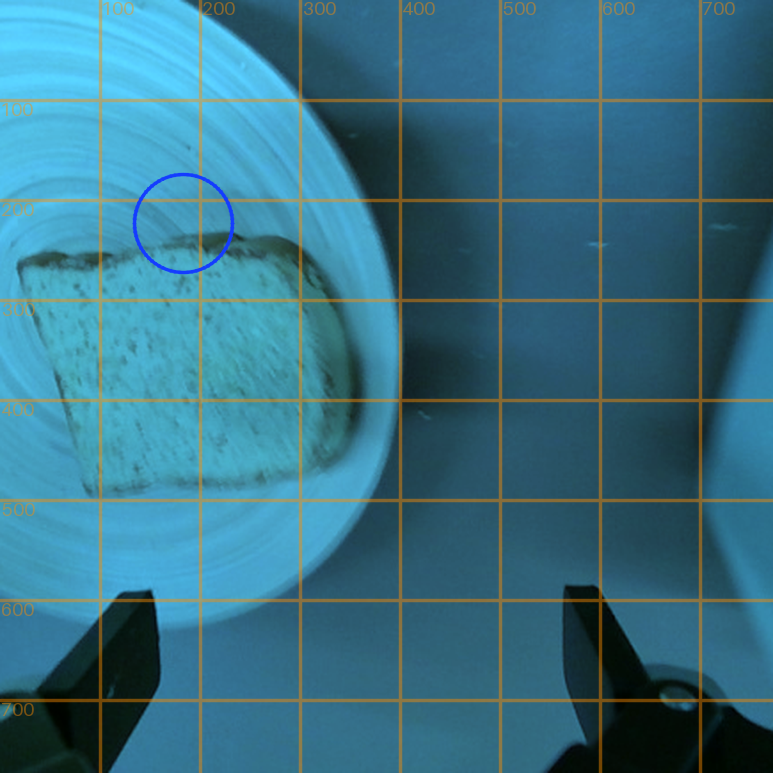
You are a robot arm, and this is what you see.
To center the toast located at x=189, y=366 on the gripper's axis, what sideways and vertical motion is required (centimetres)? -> 8.1 cm to the left, 3.6 cm up
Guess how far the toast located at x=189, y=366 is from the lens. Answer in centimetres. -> 29.7 cm
